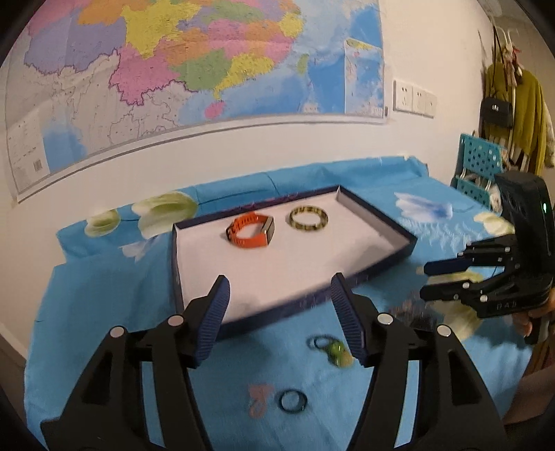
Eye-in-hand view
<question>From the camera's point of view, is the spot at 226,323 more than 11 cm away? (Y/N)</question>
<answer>Y.</answer>
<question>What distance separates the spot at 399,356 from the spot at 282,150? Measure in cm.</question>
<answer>40.2</answer>
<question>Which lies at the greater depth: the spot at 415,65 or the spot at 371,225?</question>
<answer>spot at 415,65</answer>
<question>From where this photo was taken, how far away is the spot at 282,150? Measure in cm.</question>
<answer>40.5</answer>
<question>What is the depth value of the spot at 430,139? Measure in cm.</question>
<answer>57.6</answer>
